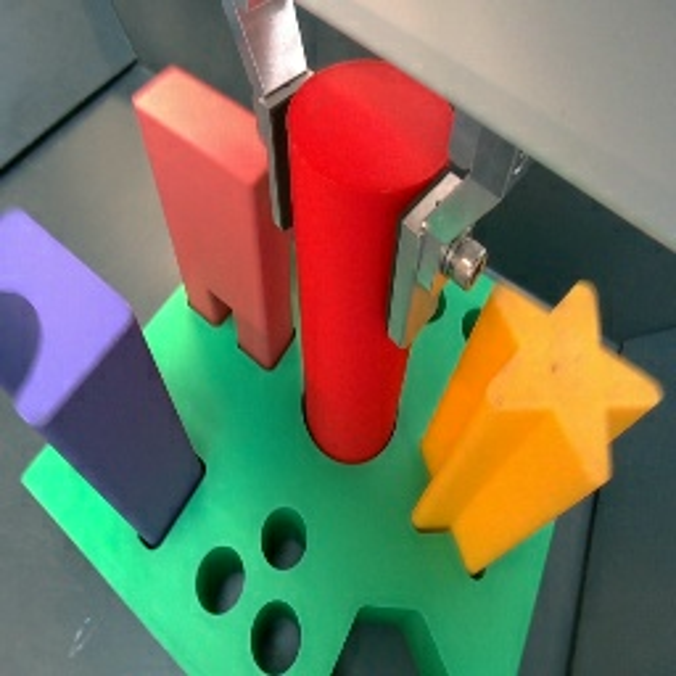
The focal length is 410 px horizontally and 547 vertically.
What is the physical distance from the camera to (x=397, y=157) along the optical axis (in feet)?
0.390

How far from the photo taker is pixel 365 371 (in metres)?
0.170

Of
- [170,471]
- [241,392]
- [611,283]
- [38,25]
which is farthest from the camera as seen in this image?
[38,25]

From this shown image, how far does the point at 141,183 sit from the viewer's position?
1.174ft

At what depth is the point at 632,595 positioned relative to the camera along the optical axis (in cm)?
21.8

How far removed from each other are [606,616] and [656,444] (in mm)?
88

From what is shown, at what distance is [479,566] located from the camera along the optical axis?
0.190 metres

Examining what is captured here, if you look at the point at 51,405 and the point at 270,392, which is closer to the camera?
the point at 51,405

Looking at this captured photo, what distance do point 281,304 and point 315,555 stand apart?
95 millimetres

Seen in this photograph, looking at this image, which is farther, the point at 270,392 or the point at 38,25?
the point at 38,25

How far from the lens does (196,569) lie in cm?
19.3

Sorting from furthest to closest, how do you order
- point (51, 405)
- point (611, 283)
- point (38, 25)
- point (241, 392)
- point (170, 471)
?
point (38, 25)
point (611, 283)
point (241, 392)
point (170, 471)
point (51, 405)

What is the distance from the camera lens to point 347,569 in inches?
7.70

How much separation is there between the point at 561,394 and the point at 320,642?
5.10 inches

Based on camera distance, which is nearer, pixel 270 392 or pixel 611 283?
pixel 270 392

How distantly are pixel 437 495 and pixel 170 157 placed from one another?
158 millimetres

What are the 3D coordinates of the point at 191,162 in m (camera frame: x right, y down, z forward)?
(-0.056, -0.053, 0.166)

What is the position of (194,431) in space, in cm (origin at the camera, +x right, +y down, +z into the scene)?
(-7.4, 3.8, 22.2)

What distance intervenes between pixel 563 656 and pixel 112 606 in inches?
9.82

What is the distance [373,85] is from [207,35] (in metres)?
0.282

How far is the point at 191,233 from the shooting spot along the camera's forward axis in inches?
7.85

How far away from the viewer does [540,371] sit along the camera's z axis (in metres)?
0.125

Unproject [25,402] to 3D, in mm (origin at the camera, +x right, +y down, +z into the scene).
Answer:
(-85, 14, 113)
